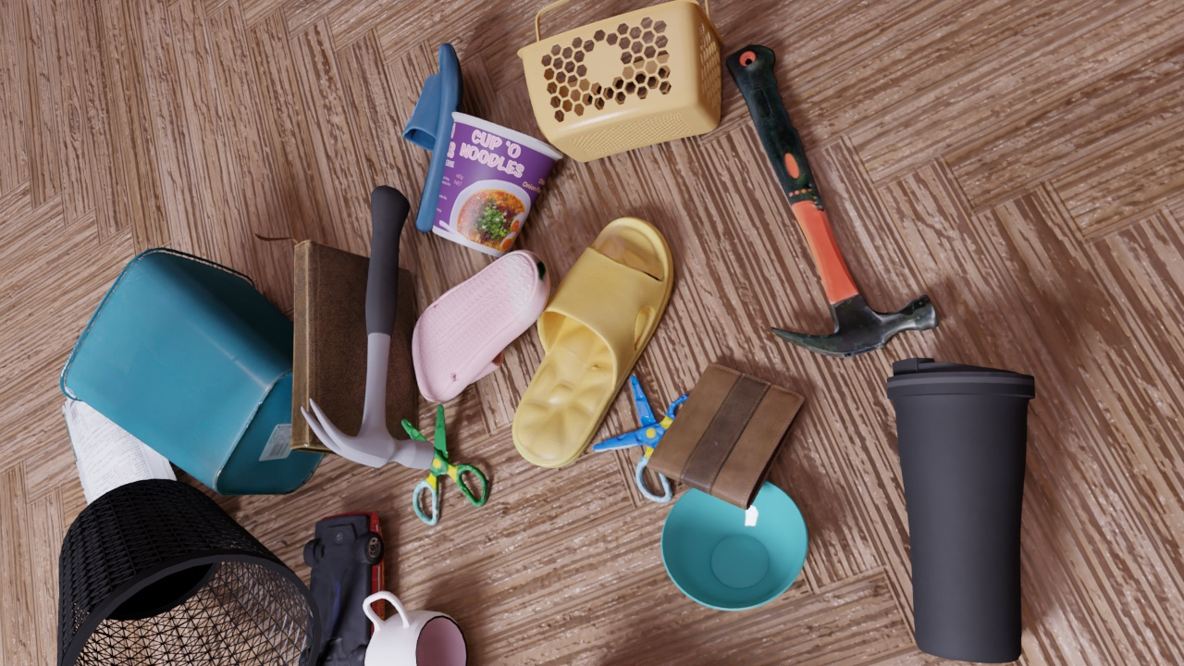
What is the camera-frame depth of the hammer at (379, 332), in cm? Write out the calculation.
Edge pixels: (380, 186), (409, 468)
Actual size across the view: about 28.7 cm
Size in the image = sqrt((409 - 380)^2 + (468 - 186)^2) = 283 px
Focal length: about 850 px
Depth = focal length * actual size / size in the image = 850 * 28.7 / 283 = 86.2 cm
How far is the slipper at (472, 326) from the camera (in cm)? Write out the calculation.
Edge pixels: (414, 371), (549, 281)
Actual size across the view: about 16.4 cm
Size in the image = sqrt((549 - 414)^2 + (371 - 281)^2) = 162 px
Depth = focal length * actual size / size in the image = 850 * 16.4 / 162 = 86.0 cm
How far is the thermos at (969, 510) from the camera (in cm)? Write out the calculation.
Edge pixels: (961, 364), (945, 658)
Actual size across the view: about 22.6 cm
Size in the image = sqrt((961 - 945)^2 + (658 - 364)^2) = 294 px
Depth = focal length * actual size / size in the image = 850 * 22.6 / 294 = 65.3 cm
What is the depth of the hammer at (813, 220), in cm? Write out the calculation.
Edge pixels: (727, 57), (900, 333)
Actual size across the view: about 30.3 cm
Size in the image = sqrt((900 - 727)^2 + (333 - 57)^2) = 326 px
Depth = focal length * actual size / size in the image = 850 * 30.3 / 326 = 79.0 cm
